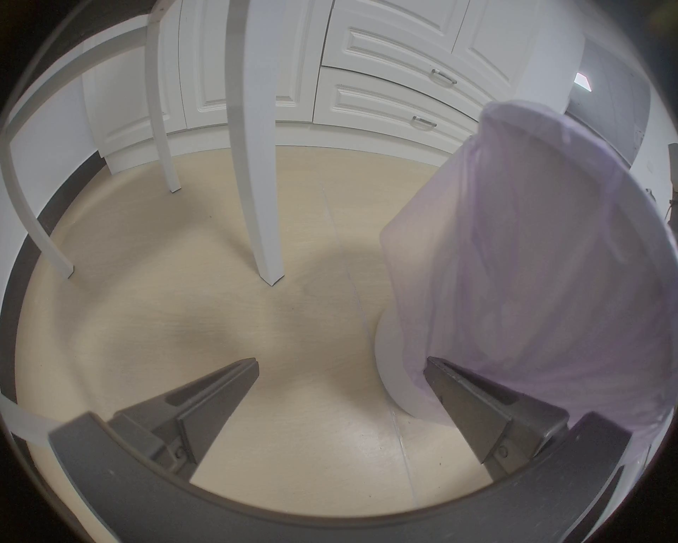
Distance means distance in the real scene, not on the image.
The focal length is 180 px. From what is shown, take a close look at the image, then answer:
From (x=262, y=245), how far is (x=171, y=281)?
0.17 meters

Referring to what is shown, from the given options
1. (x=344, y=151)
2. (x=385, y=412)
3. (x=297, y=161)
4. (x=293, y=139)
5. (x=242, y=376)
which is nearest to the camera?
(x=242, y=376)

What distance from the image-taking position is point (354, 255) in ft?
0.99

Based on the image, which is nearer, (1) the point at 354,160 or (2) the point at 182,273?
(2) the point at 182,273

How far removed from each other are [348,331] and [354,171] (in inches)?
17.77

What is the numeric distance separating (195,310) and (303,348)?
0.15 m

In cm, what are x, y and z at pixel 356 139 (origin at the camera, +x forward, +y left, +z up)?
(56.3, -6.7, 47.2)

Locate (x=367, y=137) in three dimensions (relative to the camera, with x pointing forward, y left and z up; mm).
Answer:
(561, -105, 485)

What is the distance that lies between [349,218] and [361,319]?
0.20m

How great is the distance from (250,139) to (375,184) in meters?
0.43

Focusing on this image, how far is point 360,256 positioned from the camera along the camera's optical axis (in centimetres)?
30.2

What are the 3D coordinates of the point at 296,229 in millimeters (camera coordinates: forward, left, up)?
(312, 74, 76)

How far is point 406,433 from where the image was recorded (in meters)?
0.16

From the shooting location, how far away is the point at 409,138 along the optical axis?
57.3 cm

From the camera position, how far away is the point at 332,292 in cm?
25.3

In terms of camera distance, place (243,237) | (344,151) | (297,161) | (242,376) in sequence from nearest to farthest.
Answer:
1. (242,376)
2. (243,237)
3. (297,161)
4. (344,151)

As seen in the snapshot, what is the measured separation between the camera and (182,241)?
25.2cm

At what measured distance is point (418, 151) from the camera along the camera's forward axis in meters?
0.63

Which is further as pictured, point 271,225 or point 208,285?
point 208,285

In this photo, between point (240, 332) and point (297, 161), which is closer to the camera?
point (240, 332)

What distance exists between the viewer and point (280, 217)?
32.1 cm

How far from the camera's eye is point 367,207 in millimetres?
388

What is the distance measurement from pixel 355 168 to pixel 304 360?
0.52 meters
